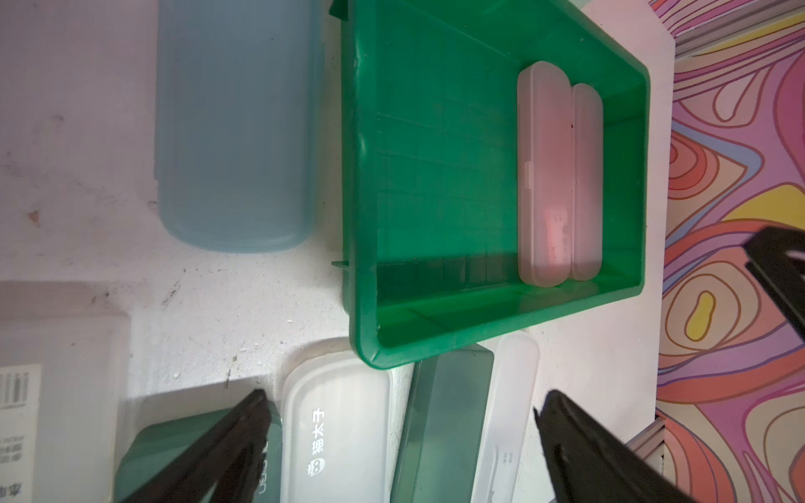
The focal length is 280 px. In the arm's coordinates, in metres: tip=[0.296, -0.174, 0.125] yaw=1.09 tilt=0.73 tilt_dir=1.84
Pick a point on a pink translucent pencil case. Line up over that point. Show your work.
Pink translucent pencil case: at (557, 242)
Where the gripper would land: (313, 328)
Error right in the picture ≈ 0.254 m
Error up in the picture ≈ 0.055 m
Picture right, in the arm's axes = (cos(yaw), sin(yaw)) = (cos(1.09), sin(1.09)) = (0.462, 0.887)
Picture up, in the arm's axes = (-sin(yaw), cos(yaw)) = (-0.887, 0.462)
Move = error right * picture right + error up * picture up = 0.254 * (0.462, 0.887) + 0.055 * (-0.887, 0.462) = (0.069, 0.251) m
Goal = tip + move = (0.296, -0.174) + (0.069, 0.251) = (0.365, 0.077) m
Distance to move = sqrt(0.069^2 + 0.251^2) = 0.260 m
Already lined up (within 0.02 m)? 0.260 >= 0.02, so no
